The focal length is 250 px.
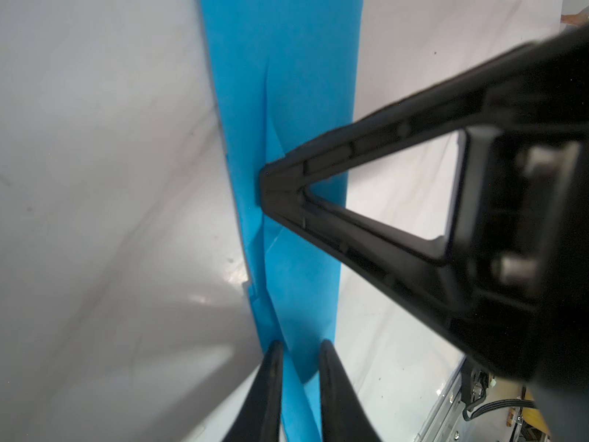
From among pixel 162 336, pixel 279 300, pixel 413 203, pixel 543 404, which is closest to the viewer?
pixel 543 404

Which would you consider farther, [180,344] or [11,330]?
[180,344]

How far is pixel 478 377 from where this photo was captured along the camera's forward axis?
28.4 centimetres

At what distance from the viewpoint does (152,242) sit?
6.9cm

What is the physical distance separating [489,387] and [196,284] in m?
0.401

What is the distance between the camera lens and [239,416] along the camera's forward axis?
6.3 centimetres

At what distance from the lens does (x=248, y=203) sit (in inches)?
3.35

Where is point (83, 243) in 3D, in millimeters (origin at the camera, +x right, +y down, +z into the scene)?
(-50, 5, 60)

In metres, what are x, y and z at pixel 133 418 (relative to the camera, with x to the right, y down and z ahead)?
(-0.047, 0.054, 0.075)

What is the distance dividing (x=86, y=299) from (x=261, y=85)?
0.073 meters

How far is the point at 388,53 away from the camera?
4.54 inches

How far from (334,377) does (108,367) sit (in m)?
0.062

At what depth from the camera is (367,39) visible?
0.105 meters

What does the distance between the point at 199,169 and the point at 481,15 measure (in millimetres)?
231

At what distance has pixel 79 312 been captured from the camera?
62 mm

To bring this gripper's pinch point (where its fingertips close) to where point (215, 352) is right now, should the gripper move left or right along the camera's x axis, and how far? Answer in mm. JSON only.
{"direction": "left", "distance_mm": 29}

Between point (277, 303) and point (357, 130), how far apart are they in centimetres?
6.9

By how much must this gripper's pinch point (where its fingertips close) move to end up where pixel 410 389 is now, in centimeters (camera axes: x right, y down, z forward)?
(9.0, 7.6, 10.1)

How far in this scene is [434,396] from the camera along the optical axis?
23.3cm

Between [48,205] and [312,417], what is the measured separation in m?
0.124

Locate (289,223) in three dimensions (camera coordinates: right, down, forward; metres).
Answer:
(-0.001, 0.001, 0.081)

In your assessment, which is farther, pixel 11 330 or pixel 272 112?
pixel 272 112

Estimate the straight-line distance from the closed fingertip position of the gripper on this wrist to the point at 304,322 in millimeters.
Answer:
17

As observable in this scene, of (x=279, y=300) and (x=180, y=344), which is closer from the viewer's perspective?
(x=180, y=344)

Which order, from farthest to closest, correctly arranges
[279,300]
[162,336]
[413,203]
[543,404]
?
[413,203], [279,300], [162,336], [543,404]

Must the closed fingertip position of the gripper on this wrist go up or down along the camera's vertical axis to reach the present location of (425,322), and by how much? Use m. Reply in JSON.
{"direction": "up", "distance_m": 0.024}

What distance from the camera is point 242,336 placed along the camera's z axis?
93 millimetres
